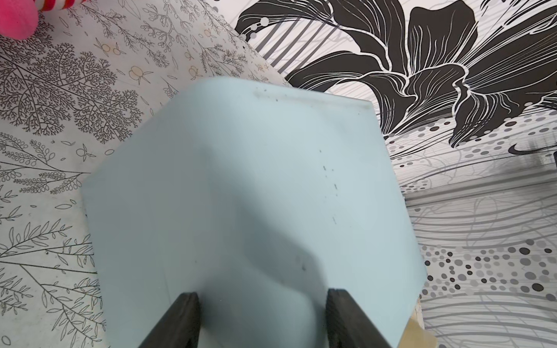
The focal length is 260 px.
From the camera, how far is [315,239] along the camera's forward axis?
0.11 meters

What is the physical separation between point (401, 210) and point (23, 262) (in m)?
0.26

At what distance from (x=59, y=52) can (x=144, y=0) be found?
0.376 feet

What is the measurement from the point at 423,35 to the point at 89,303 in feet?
1.59

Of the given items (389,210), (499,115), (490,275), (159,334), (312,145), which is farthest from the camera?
(490,275)

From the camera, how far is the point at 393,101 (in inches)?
19.53

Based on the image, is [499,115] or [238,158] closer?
[238,158]

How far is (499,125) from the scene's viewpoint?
1.760 feet

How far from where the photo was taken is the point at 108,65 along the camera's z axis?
0.22 meters

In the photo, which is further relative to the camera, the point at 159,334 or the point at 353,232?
the point at 353,232

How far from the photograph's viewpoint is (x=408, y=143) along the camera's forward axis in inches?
23.68

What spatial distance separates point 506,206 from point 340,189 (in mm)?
739

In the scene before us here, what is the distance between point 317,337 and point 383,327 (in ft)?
0.19

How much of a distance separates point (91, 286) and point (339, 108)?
20.5 cm

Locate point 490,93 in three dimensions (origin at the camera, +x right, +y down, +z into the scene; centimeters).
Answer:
(36.6, -13.3, 47.2)

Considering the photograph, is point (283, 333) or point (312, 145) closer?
point (283, 333)

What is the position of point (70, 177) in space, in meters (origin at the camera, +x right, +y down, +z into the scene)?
(-0.153, 0.002, 0.181)

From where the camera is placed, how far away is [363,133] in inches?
7.24

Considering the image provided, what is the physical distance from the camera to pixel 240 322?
0.277ft

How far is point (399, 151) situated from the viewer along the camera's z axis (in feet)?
2.06

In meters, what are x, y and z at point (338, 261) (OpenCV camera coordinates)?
(0.025, 0.034, 0.116)

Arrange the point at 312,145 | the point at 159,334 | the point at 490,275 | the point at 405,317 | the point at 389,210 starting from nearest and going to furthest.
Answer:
the point at 159,334, the point at 312,145, the point at 405,317, the point at 389,210, the point at 490,275

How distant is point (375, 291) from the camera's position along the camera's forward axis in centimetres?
13.8
